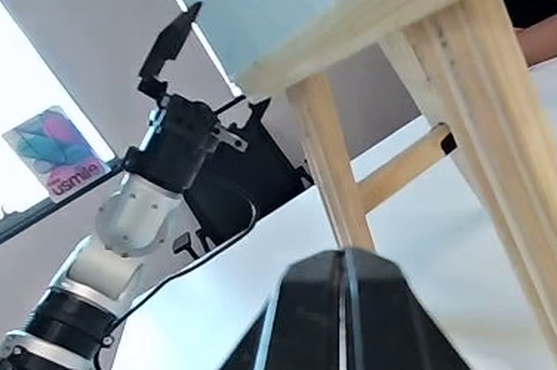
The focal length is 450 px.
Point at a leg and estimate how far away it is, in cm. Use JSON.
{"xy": [311, 96], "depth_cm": 27.7}
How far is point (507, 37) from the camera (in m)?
0.16
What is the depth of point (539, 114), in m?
0.17
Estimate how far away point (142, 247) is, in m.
0.39
